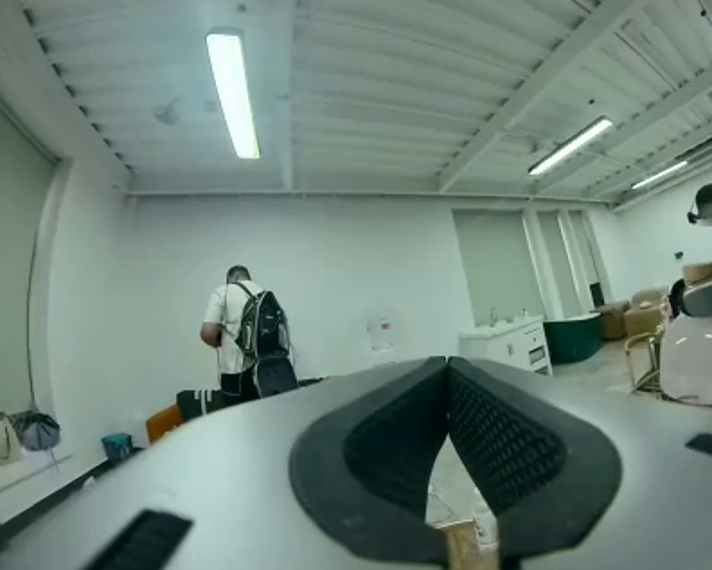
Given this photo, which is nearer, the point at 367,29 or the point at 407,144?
the point at 367,29

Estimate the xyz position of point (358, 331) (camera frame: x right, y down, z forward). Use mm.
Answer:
(24, 544, 3298)

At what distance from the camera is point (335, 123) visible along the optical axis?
233.8 centimetres

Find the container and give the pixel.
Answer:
(705,360)

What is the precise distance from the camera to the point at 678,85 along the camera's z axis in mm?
1055

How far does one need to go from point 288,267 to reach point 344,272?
647 millimetres

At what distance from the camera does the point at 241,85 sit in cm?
136.3

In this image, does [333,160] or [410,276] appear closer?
[333,160]

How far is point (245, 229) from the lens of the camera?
326.9 cm

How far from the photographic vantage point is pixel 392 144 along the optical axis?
8.878ft

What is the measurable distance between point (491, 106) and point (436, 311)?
8.334ft

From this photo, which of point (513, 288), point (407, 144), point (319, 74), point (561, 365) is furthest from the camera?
point (513, 288)

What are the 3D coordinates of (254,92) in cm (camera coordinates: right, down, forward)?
(-91.6, -146.0, 190.0)

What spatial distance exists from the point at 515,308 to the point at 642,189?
4245 millimetres

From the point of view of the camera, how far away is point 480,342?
306.1 cm

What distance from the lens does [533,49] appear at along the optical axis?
1.267 m

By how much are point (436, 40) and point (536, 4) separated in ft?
2.506

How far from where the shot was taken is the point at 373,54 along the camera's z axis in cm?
152.9
